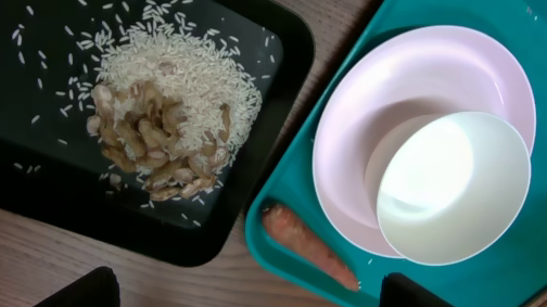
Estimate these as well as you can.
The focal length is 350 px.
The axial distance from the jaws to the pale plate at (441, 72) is 20.2 centimeters.
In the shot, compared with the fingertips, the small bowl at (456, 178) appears higher.
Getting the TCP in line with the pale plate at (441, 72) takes 14.7 centimeters to the right and 1.6 centimeters up.
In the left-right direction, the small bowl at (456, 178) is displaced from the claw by 17.3 centimeters to the right.
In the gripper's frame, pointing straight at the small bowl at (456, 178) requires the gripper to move down.
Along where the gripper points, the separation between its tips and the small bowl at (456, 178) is 18.8 centimeters.
